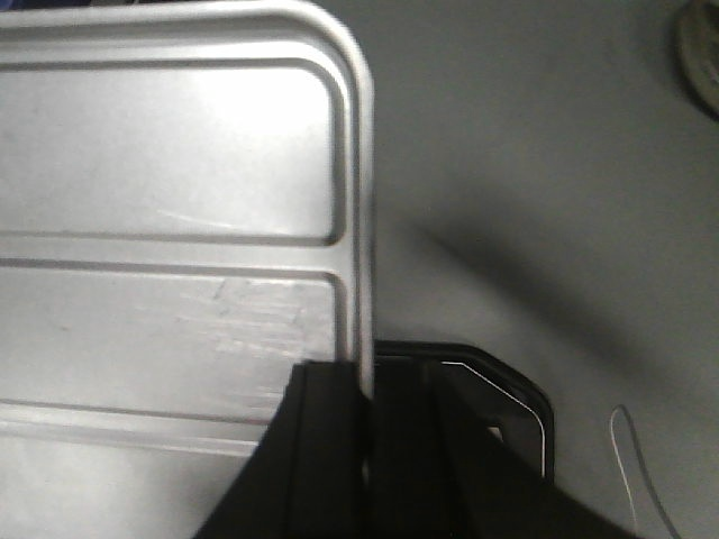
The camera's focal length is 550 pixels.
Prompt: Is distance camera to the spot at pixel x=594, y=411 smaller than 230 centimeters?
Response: yes

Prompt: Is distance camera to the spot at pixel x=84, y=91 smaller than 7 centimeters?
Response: no

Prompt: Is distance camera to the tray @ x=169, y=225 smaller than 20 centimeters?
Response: yes

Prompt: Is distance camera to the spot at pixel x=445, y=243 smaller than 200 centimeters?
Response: yes

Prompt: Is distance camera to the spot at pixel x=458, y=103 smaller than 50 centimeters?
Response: no

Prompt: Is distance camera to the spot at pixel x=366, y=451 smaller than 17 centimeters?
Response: yes

